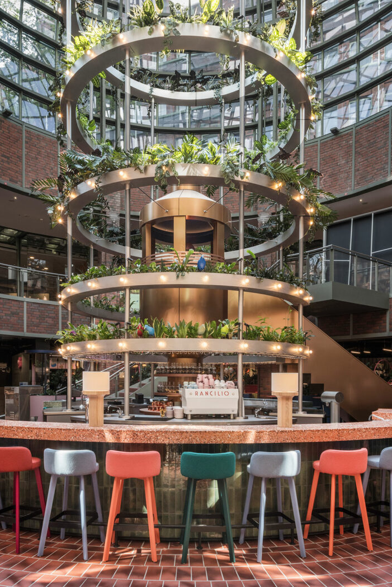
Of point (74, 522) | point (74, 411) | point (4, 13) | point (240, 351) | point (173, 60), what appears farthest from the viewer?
point (173, 60)

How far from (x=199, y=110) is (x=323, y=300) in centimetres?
878

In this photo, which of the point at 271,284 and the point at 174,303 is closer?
the point at 271,284

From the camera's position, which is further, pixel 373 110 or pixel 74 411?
pixel 373 110

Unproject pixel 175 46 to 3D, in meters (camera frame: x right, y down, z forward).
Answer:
(-0.24, -2.98, 5.81)

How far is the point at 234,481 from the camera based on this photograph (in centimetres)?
483

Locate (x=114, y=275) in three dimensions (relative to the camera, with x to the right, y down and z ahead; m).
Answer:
(-1.00, -0.22, 5.86)

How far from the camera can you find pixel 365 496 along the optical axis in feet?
17.4

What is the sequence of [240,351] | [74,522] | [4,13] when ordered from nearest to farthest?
[74,522] → [240,351] → [4,13]

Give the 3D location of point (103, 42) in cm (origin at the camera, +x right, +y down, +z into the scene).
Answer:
(-111, -299, 574)

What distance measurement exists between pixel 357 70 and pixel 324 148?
2.54 m

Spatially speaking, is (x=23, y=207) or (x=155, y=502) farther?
(x=23, y=207)

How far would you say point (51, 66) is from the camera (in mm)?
15083

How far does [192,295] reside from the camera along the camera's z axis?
700 centimetres

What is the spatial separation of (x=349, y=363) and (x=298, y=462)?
6.60m

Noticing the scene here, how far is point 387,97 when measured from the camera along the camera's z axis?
45.3ft

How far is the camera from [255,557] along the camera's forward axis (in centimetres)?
436

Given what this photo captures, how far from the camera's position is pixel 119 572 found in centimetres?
395

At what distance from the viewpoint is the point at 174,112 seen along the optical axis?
54.6 ft

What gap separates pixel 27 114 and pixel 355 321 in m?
11.3

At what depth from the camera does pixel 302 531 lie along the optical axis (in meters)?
4.45

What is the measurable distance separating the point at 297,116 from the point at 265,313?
397cm

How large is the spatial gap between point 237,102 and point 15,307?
9832 mm
